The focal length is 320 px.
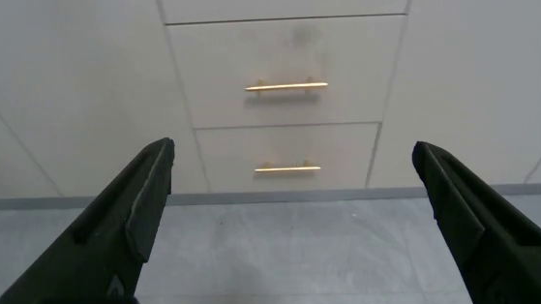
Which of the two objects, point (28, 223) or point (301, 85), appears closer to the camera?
point (301, 85)

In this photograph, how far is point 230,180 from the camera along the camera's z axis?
0.798 meters

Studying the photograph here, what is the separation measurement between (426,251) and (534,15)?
0.513 m

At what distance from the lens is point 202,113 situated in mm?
653

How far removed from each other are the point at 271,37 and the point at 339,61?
12.9 cm

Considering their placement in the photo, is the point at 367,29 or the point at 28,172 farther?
the point at 28,172

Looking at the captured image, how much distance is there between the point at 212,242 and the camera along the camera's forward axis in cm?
79.5

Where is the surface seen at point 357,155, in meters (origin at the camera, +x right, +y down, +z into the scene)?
(0.201, 0.008, 0.734)

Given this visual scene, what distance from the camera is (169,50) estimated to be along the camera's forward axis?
1.835ft

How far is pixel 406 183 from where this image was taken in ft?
2.655

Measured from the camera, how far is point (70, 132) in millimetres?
689

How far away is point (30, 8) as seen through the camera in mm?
511

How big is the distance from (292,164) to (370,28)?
0.344m

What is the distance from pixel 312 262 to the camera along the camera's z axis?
74.1 centimetres

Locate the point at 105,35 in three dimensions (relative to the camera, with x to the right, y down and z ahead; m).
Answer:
(-0.278, -0.197, 0.540)

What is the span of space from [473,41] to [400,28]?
0.443 ft

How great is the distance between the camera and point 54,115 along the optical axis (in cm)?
65.8

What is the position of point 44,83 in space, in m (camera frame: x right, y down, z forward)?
(-0.431, -0.130, 0.607)

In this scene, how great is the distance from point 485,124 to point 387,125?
0.690 ft

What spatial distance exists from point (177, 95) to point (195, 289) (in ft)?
1.431

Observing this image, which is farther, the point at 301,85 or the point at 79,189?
the point at 79,189
